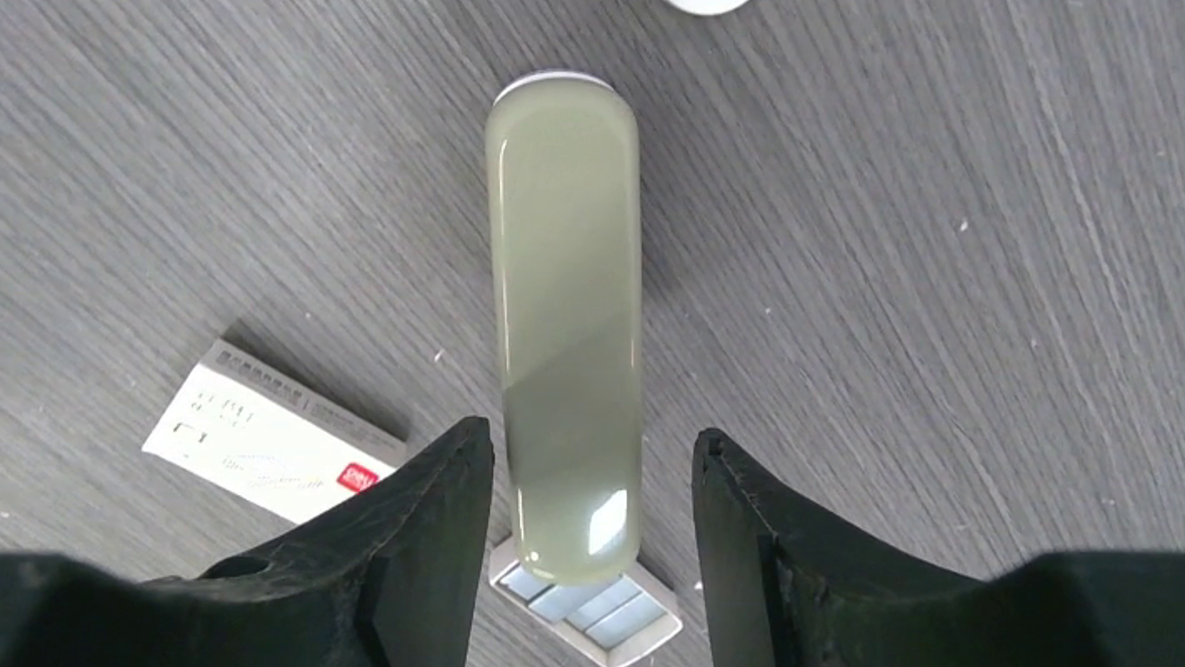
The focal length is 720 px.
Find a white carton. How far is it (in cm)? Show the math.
Location: (249, 431)
Edges: (246, 498), (309, 390)
Apparent size = sqrt((309 - 246)^2 + (498 - 390)^2) = 125 px
True size ≈ 3.2 cm
Distance from the camera = focal length * true size / apparent size = 720 * 3.2 / 125 = 18.4 cm
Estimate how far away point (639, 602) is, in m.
0.224
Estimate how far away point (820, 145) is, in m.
0.169
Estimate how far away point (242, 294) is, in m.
0.174
